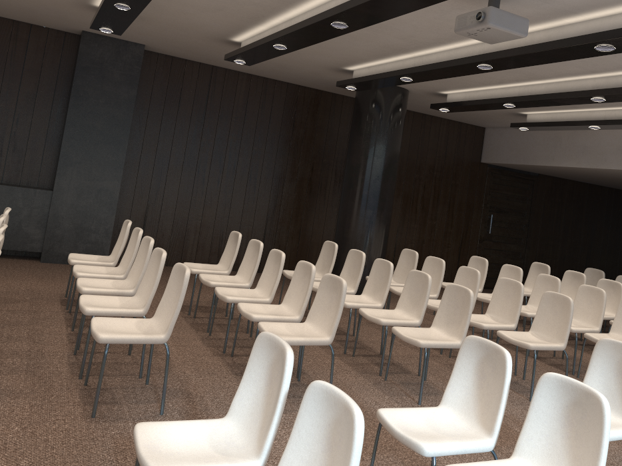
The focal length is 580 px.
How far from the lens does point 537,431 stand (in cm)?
284

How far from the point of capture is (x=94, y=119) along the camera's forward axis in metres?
7.87

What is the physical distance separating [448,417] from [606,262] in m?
11.6

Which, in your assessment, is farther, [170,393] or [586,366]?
[586,366]

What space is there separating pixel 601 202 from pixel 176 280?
11556mm

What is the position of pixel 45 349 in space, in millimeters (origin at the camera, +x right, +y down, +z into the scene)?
(-2055, 888, 4735)

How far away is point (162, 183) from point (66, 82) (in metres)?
1.99

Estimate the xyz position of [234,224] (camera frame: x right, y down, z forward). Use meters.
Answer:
(-1.21, -0.14, 9.39)

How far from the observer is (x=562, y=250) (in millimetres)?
12652

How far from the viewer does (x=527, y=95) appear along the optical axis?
22.2ft

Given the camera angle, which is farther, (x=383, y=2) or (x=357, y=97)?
(x=357, y=97)

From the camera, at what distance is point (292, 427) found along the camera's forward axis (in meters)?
4.04

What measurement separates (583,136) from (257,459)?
859cm

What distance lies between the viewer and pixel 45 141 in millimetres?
8034

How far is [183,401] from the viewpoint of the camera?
13.7ft

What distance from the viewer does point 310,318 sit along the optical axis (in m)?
4.80

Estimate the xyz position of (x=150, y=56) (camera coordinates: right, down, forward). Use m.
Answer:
(-2.39, -2.61, 8.42)

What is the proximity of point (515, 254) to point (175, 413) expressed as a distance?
379 inches

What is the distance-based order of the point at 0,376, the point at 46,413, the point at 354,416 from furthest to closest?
the point at 0,376 → the point at 46,413 → the point at 354,416

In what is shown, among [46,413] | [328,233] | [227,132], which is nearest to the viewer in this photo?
[46,413]

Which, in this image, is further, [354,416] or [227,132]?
[227,132]

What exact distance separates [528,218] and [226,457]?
1085cm

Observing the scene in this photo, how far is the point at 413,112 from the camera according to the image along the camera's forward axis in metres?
10.6
